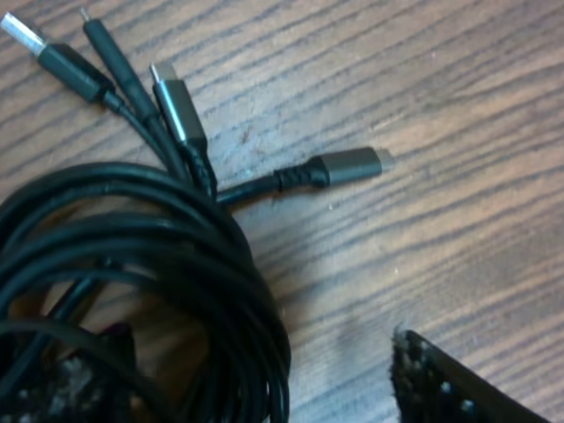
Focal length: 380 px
Q1. distance from camera to the spot at 46,29?
Options: 4 centimetres | 9 centimetres | 12 centimetres | 6 centimetres
A1. 12 centimetres

Q2. Work out how far the spot at 477,68 is from the camera's viewpoint.
Options: 7 centimetres | 14 centimetres
A2. 14 centimetres

Q3. Can you tell if the spot at 555,388 is more than 10 centimetres away from the camera?
Options: No | Yes
A3. Yes

Q4. distance the spot at 102,341 and the spot at 395,376
Options: 4 centimetres | 7 centimetres
A4. 7 centimetres

Q5. Give the 3D distance separating the spot at 46,29 and the spot at 229,82.
Options: 4 centimetres | 6 centimetres | 1 centimetre | 2 centimetres
A5. 6 centimetres

Q6. Estimate how far from the lens the spot at 395,376 is.
Options: 9 centimetres | 1 centimetre | 2 centimetres | 5 centimetres
A6. 9 centimetres

Q7. Say the depth of the spot at 102,341.
Options: 6 centimetres | 8 centimetres
A7. 8 centimetres

